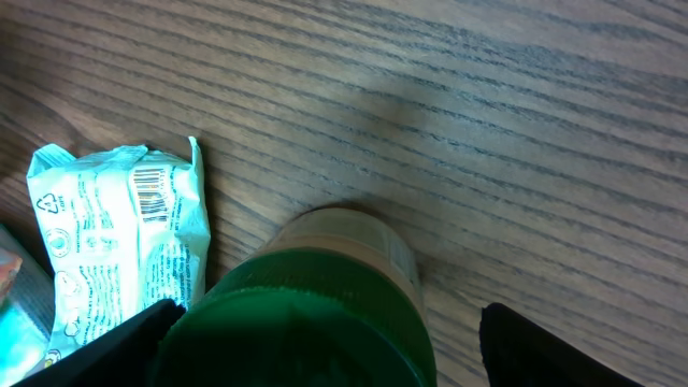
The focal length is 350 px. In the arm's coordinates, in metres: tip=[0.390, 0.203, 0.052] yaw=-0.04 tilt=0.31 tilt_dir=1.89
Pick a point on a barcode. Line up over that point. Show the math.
Barcode: at (148, 177)
Spot straight below the gripper: (356, 253)
Offset right in the image ≈ -0.081 m
Offset up in the image ≈ 0.034 m
Image right, in the arm's axes = (cos(yaw), sin(yaw)) = (cos(-0.04), sin(-0.04)) = (0.999, -0.040)
Image up, in the arm's axes = (-sin(yaw), cos(yaw)) = (0.040, 0.999)
Move = offset right · image right + offset up · image up = -0.081 · (0.999, -0.040) + 0.034 · (0.040, 0.999) = (-0.080, 0.037) m
Target = tip + move = (0.390, 0.203) + (-0.080, 0.037) = (0.310, 0.240) m
Distance to move = √((-0.080)² + 0.037²) = 0.088 m
Lined up before the move (within 0.02 m)? 0.088 ≥ 0.02, so no
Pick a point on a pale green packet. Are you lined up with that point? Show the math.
Pale green packet: at (118, 199)
Spot straight below the gripper: (356, 253)
Offset right in the image ≈ -0.096 m
Offset up in the image ≈ 0.024 m
Image right, in the arm's axes = (cos(yaw), sin(yaw)) = (cos(-0.04), sin(-0.04)) = (0.999, -0.040)
Image up, in the arm's axes = (-sin(yaw), cos(yaw)) = (0.040, 0.999)
Move = offset right · image right + offset up · image up = -0.096 · (0.999, -0.040) + 0.024 · (0.040, 0.999) = (-0.095, 0.028) m
Target = tip + move = (0.390, 0.203) + (-0.095, 0.028) = (0.295, 0.231) m
Distance to move = √((-0.095)² + 0.028²) = 0.099 m
Lined up (within 0.02 m)? 0.099 ≥ 0.02, so no
